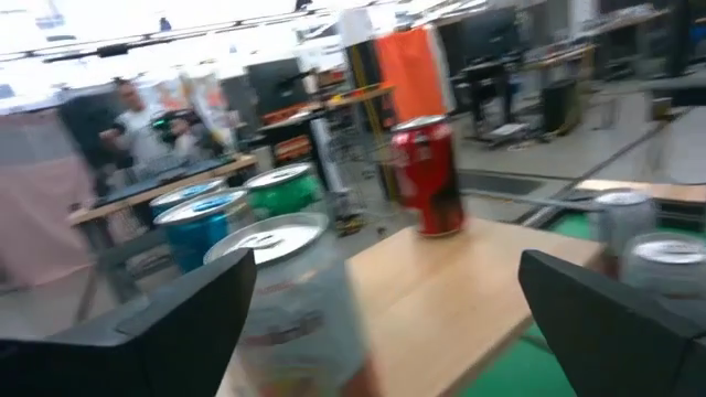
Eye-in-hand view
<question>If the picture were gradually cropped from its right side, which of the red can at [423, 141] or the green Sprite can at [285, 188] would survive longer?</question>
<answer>the green Sprite can</answer>
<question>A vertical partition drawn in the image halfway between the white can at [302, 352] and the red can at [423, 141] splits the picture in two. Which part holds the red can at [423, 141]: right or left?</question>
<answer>right</answer>
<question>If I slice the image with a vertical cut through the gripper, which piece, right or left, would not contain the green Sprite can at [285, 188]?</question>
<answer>right</answer>
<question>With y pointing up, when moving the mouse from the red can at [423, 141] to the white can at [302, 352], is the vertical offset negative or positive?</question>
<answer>negative</answer>
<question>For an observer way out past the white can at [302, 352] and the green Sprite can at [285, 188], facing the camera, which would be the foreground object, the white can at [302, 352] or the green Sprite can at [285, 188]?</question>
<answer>the green Sprite can</answer>
